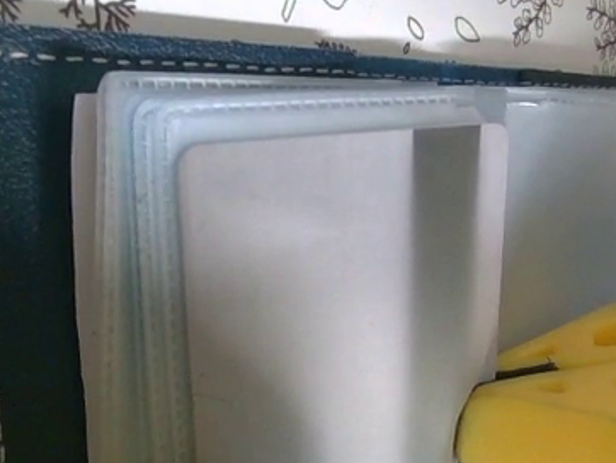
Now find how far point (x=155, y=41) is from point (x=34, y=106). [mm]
About 19 mm
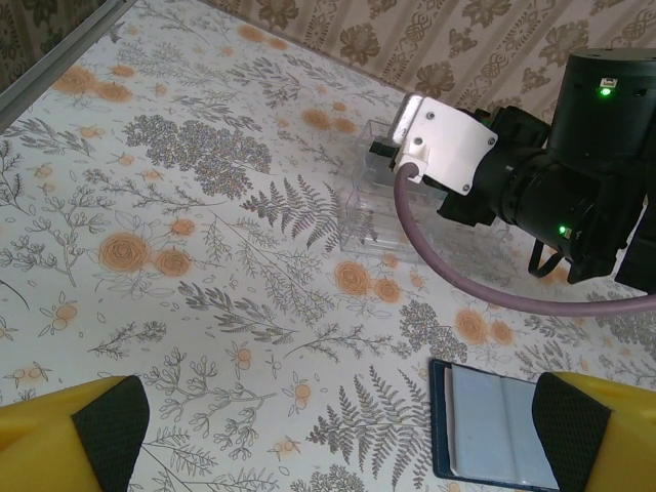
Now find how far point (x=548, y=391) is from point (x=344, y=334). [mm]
About 300 mm
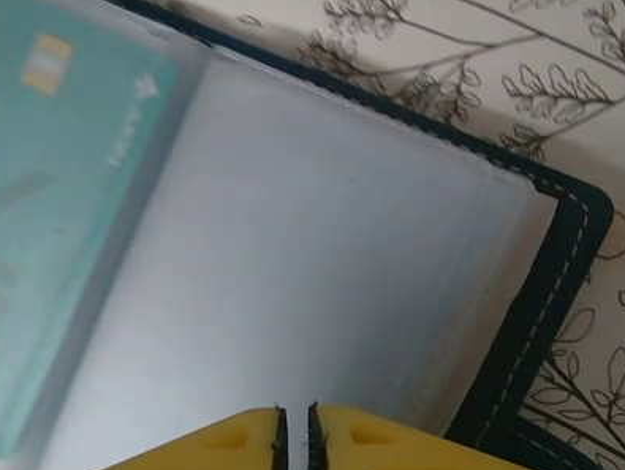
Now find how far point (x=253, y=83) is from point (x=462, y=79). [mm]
About 39 mm
